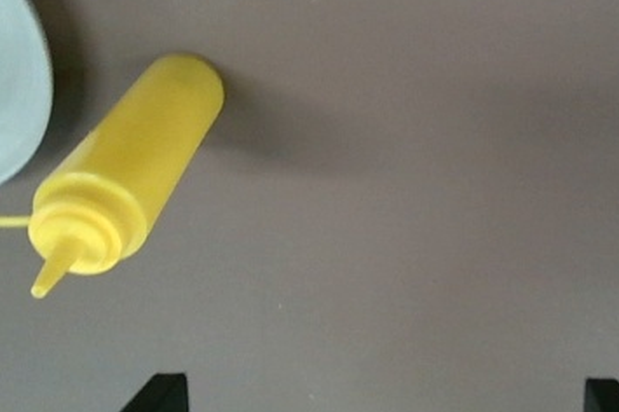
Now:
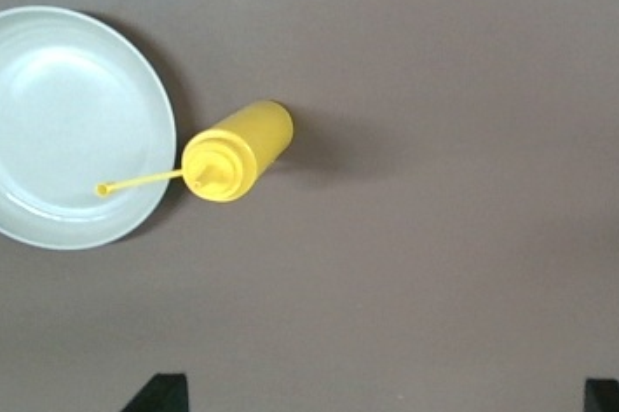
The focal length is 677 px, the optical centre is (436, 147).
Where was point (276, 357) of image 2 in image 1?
[171, 335]
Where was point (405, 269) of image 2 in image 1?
[343, 279]
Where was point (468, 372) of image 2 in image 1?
[394, 387]
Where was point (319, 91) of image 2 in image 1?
[268, 56]
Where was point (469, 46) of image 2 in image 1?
[490, 41]
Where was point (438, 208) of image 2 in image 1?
[399, 224]
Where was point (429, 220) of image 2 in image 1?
[385, 235]
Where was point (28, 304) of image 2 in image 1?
out of view
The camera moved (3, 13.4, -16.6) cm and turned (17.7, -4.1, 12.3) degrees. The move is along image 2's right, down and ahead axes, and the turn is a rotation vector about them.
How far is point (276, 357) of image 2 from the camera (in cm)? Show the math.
In image 1: (171, 335)
Lens distortion: small
With the camera's turn undone = (171, 335) rotated by (-17.7, 4.1, -12.3) degrees = (264, 639)
Shift in y = 639 - 357 = 282 px
Pixels from centre = 639 - 147 = 492 px
Depth = (focal length * move down - pixels from centre * move ahead) / shift = (677 * 13.4 - 492 * (-16.6)) / 282 = (9071.8 - (-8167.2)) / 282 = 17239 / 282 = 61.1 cm
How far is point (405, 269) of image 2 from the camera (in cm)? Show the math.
In image 1: (343, 279)
Lens distortion: small
With the camera's turn undone = (343, 279) rotated by (-17.7, 4.1, -12.3) degrees = (442, 529)
Shift in y = 529 - 269 = 260 px
Pixels from centre = 529 - 147 = 382 px
Depth = (focal length * move down - pixels from centre * move ahead) / shift = (677 * 13.4 - 382 * (-16.6)) / 260 = (9071.8 - (-6341.2)) / 260 = 15413 / 260 = 59.3 cm
